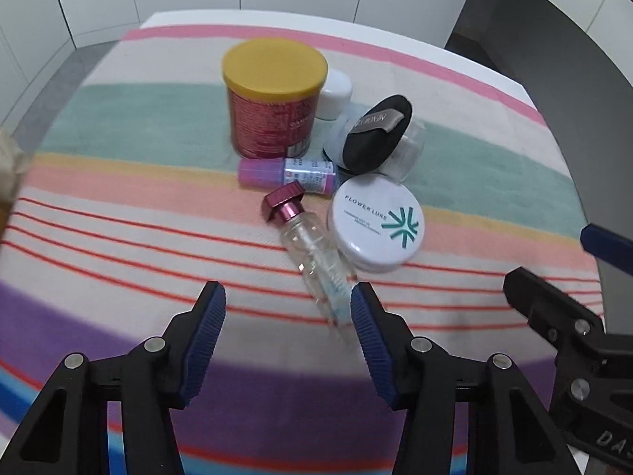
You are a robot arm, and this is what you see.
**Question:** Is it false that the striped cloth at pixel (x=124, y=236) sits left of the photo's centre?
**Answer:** no

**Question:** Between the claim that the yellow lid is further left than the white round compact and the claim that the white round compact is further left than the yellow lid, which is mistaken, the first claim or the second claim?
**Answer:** the second claim

